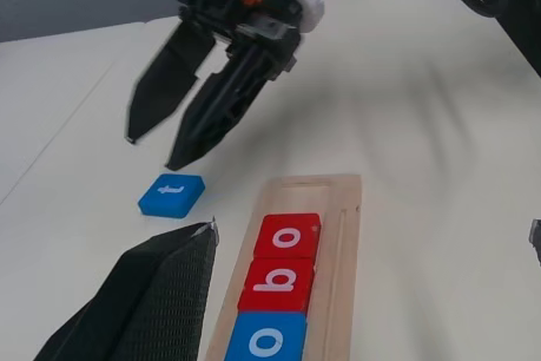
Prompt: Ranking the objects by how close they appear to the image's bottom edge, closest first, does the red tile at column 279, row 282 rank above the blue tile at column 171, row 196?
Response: yes

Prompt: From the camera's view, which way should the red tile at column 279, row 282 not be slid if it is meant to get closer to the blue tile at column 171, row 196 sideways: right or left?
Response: right

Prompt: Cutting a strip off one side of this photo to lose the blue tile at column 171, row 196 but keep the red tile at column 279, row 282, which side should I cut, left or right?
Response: left

